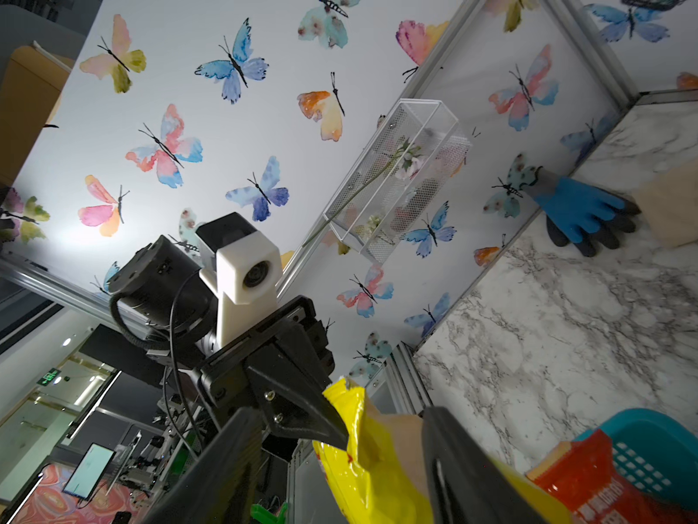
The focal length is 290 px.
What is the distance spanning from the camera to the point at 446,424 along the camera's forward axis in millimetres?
85

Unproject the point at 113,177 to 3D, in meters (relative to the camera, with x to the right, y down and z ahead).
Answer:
(-0.495, -0.165, 0.586)

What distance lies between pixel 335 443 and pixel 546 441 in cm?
46.2

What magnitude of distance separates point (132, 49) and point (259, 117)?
0.814 ft

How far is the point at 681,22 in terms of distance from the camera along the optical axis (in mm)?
498

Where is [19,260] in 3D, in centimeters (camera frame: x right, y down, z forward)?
(-72.5, -0.3, 60.5)

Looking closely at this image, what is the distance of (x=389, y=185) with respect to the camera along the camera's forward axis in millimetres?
563

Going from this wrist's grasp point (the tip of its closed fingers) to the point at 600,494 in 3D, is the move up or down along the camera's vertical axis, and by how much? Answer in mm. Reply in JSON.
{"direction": "down", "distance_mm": 126}

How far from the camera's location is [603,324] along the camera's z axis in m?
0.481

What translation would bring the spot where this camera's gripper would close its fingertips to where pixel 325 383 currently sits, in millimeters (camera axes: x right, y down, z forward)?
(-9, 16, 77)

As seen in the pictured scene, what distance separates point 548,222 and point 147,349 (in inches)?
28.83

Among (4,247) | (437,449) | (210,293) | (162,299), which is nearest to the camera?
(437,449)

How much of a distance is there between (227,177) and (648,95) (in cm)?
89.1

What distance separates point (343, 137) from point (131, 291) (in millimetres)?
537

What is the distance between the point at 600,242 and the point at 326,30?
2.034 feet

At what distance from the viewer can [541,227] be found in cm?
66.6

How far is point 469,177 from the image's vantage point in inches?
28.10

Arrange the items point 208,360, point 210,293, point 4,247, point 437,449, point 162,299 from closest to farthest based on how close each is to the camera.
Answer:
point 437,449 < point 208,360 < point 162,299 < point 210,293 < point 4,247

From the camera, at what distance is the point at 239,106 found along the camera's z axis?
0.582 meters

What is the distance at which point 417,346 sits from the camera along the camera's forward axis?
868 mm

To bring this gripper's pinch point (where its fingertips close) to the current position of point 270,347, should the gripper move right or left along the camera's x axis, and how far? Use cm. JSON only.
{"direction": "left", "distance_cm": 4.6}

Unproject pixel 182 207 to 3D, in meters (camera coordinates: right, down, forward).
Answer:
(-0.370, -0.113, 0.630)

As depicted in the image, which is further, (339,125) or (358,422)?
(339,125)

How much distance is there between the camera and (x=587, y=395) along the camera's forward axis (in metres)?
0.452

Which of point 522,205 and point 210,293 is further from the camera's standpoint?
point 522,205

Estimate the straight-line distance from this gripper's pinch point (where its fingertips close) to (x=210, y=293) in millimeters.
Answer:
177

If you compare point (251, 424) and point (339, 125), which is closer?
point (251, 424)
